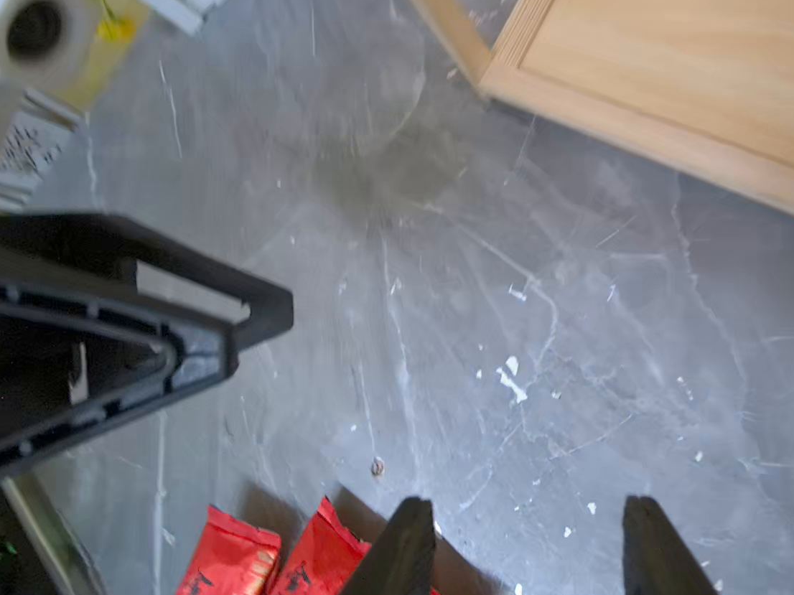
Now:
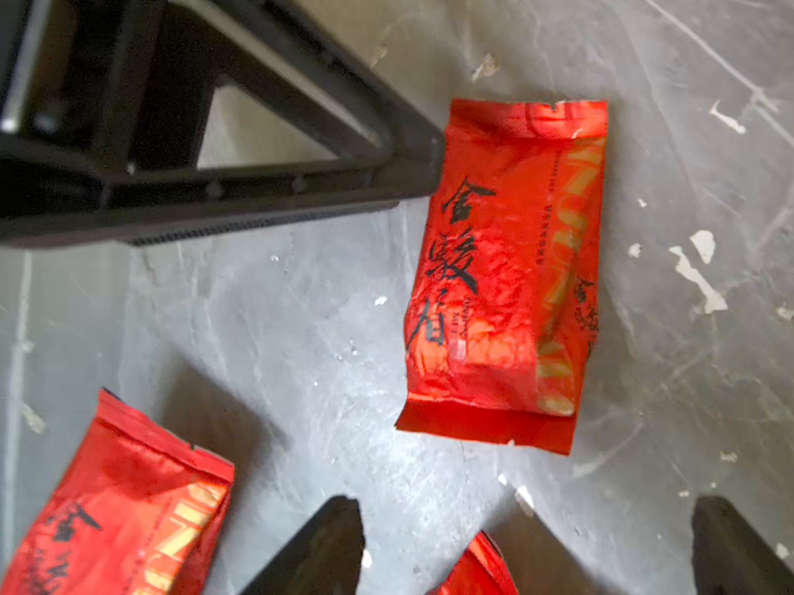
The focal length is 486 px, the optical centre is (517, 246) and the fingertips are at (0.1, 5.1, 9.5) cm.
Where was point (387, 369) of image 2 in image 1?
[359, 468]
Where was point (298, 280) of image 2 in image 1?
[310, 424]
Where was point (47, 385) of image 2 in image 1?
[175, 515]
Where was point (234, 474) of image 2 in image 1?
[281, 542]
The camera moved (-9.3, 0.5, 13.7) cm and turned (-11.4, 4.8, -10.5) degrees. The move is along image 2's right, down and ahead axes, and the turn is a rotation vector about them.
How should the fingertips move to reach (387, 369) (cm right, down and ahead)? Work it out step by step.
Match in image 1: (359, 468)
Lens distortion: small
Corrected for the turn = (359, 468) rotated by (11.4, -4.8, 10.5) degrees = (296, 331)
Parallax in x = 296 - 387 = -91 px
Pixels from centre = 296 - 517 = -221 px
Depth = (focal length * move right - pixels from centre * move ahead) / parallax = (486 * (-9.3) - (-221) * 13.7) / (-91) = (-4519.8 - (-3027.7)) / (-91) = -1492.1 / (-91) = 16.4 cm
Right of the camera ~ -4.4 cm
Down from the camera ~ 3.9 cm
From the fingertips = (right, down, depth) - fingertips = (-4.4, 3.9, 16.4) - (0.1, 5.1, 9.5) = (-4.5, -1.2, 6.9) cm
Is that point where the fingertips would close? no
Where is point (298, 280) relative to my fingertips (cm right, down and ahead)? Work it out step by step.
Match in image 1: (310, 424)
Lens distortion: small
Corrected for the turn = (310, 424) rotated by (11.4, -4.8, 10.5) degrees = (250, 283)
Parallax in x = 250 - 298 = -48 px
Pixels from centre = 250 - 517 = -267 px
Depth = (focal length * move right - pixels from centre * move ahead) / parallax = (486 * (-9.3) - (-267) * 13.7) / (-48) = (-4519.8 - (-3657.9)) / (-48) = -861.9 / (-48) = 18.0 cm
Right of the camera = (x - centre x) * depth / focal length = (298 - 517) * 18.0 / 486 = -8.1 cm
Down from the camera = (y - centre y) * depth / focal length = (280 - 246) * 18.0 / 486 = 1.3 cm
From the fingertips = (right, down, depth) - fingertips = (-8.1, 1.3, 18.0) - (0.1, 5.1, 9.5) = (-8.2, -3.8, 8.5) cm
Is that point where the fingertips would close? no
